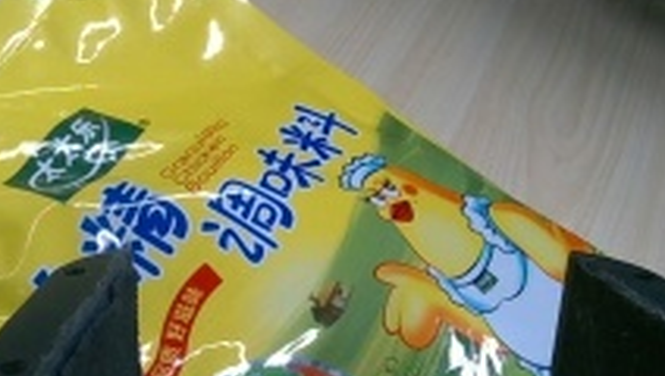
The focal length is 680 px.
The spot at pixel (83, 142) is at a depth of 6.7 in.
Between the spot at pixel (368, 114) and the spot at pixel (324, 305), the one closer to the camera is the spot at pixel (324, 305).
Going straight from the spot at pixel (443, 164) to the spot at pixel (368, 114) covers 1.1 in.
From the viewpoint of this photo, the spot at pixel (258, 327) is 5.8 in away.
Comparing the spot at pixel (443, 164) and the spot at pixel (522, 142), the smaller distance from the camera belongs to the spot at pixel (443, 164).
